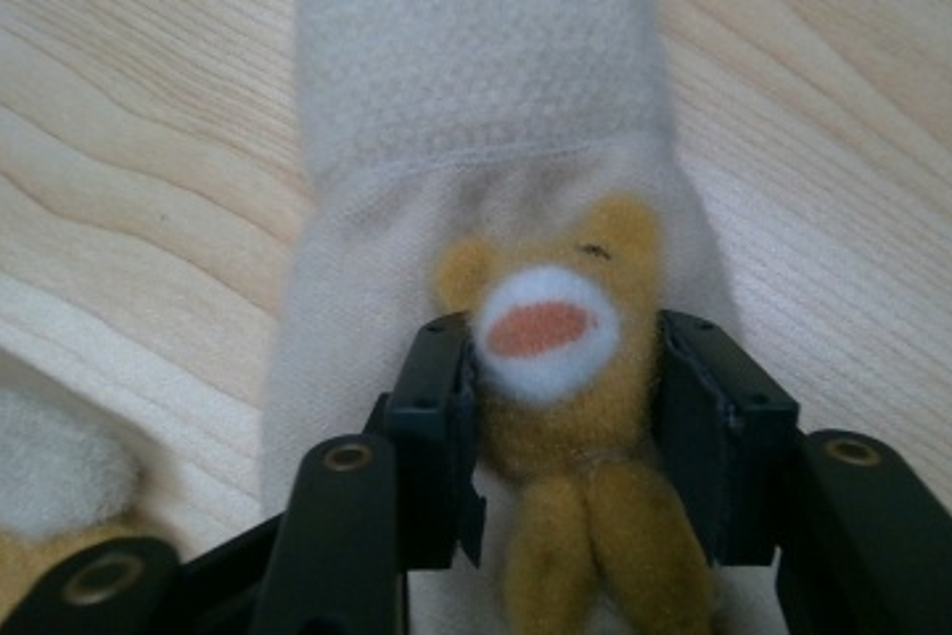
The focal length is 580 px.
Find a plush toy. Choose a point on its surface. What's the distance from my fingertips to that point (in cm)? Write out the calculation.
Where the fingertips would meet: pixel (559, 361), depth ≈ 11.2 cm
Plush toy: pixel (556, 297), depth ≈ 8.6 cm
Ahead = object depth − fingertip depth = 8.6 − 11.2 = -2.6 cm
Right of the fingertips ≈ -0.3 cm
Down from the fingertips ≈ -1.1 cm
Distance = √(ahead² + right² + down²) = √((-2.6)² + (-0.3)² + (-1.1)²) = 2.8 cm
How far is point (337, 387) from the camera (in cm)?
9.5
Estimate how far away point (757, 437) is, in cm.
6.8
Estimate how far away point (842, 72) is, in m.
0.127
